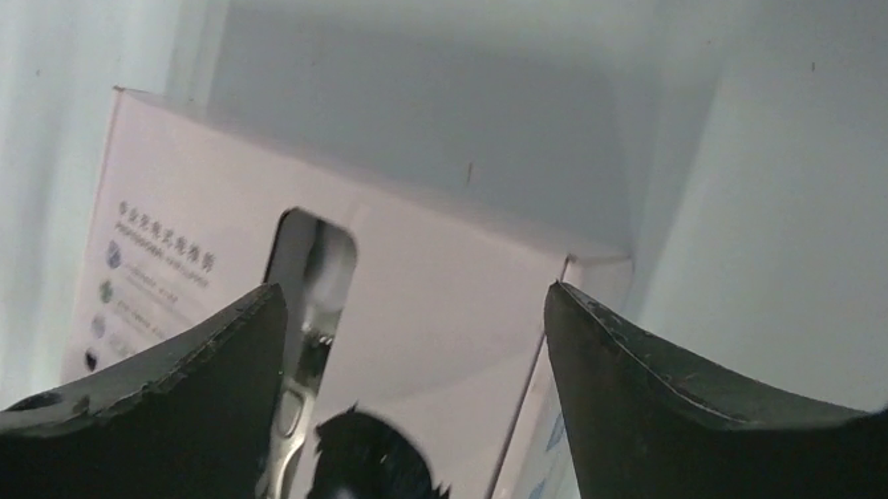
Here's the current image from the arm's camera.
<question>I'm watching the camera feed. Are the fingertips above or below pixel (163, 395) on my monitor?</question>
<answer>above</answer>
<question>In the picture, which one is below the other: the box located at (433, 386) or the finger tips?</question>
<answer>the box located at (433, 386)</answer>
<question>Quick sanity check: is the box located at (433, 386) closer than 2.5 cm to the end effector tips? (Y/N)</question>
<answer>N</answer>
